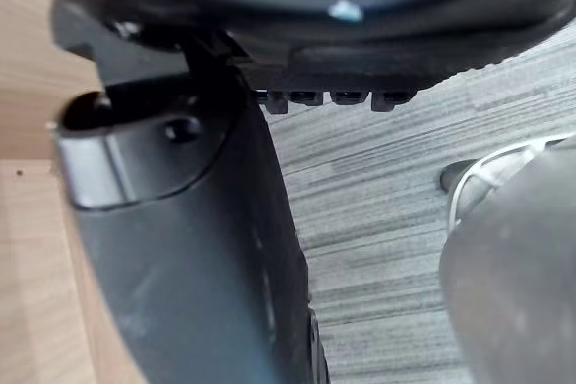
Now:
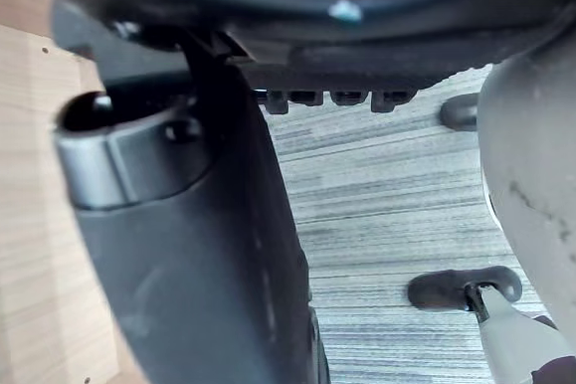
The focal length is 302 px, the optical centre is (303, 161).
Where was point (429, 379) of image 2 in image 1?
out of view
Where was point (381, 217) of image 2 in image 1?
[382, 315]
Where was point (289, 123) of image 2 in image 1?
hidden
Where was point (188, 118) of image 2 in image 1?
on the gripper
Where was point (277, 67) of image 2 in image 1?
on the gripper
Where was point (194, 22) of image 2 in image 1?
on the gripper
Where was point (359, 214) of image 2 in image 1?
[360, 313]
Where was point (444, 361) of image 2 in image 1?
out of view
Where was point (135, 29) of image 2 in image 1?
on the gripper
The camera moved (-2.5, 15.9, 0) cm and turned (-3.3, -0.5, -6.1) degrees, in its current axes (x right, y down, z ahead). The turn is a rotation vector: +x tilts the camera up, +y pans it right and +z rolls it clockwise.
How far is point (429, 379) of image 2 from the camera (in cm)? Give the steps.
In image 1: out of view, so can't triangulate
Depth by eye ≈ 55.5 cm
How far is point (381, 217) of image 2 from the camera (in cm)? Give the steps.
In image 1: (382, 315)
Lens distortion: small
Without the rotation = (382, 315) rotated by (3.3, 0.5, 6.1) degrees = (367, 301)
Parallax in y = 301 - 217 = 84 px
Pixels from centre = 301 - 161 = 140 px
Depth = (focal length * move down - pixels from centre * move ahead) / parallax = (302 * 15.9 - 140 * 0) / 84 = (4801.8 - 0) / 84 = 4801.8 / 84 = 57.2 cm
